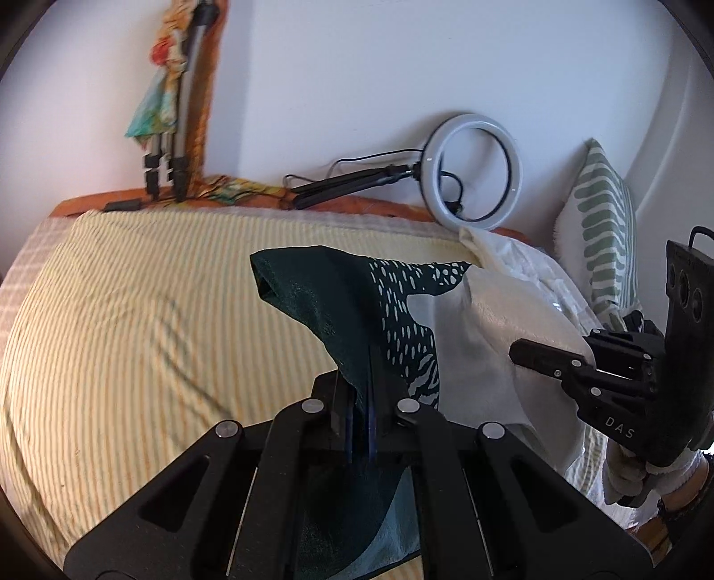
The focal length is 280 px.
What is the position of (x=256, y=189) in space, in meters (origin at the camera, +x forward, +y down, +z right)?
(0.414, -0.159, -0.165)

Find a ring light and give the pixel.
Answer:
(472,171)

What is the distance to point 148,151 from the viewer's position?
0.27m

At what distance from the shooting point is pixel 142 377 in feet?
0.54

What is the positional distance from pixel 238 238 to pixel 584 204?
33.87 inches

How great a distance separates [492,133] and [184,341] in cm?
59.5

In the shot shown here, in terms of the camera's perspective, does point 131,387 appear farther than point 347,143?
No

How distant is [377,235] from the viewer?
0.41 meters

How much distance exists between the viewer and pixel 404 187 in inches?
19.90

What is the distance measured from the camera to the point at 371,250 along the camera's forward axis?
378 millimetres

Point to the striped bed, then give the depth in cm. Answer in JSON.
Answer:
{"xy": [133, 321], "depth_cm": 19.3}

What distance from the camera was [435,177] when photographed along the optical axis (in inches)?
17.72

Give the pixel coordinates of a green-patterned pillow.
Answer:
(602, 232)

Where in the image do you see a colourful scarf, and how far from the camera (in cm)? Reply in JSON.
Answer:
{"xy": [172, 111], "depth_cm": 24.0}

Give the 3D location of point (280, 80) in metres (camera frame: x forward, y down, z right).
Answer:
(0.310, -0.300, -0.112)

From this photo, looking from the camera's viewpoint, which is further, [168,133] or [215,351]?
[168,133]

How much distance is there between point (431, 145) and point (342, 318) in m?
0.43

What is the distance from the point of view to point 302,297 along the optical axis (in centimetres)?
10.0

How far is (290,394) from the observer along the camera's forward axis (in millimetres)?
210

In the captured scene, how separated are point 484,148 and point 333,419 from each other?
23.13 inches

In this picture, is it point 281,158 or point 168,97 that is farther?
point 281,158
